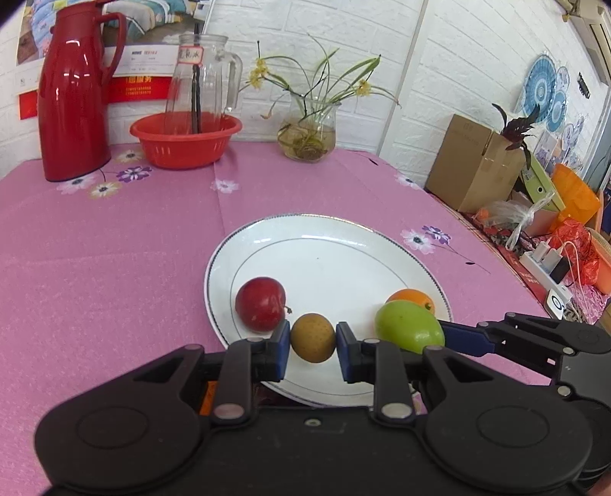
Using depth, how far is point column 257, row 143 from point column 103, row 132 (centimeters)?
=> 30.6 cm
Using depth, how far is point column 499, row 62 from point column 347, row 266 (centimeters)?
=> 85.3 cm
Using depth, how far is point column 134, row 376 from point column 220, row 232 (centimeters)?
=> 23.3 cm
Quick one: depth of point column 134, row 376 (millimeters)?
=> Approximately 67 mm.
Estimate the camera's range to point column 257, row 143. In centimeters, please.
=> Estimated at 53.4 cm.
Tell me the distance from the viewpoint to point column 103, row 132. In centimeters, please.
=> The camera is 33.5 cm from point column 103, row 132.
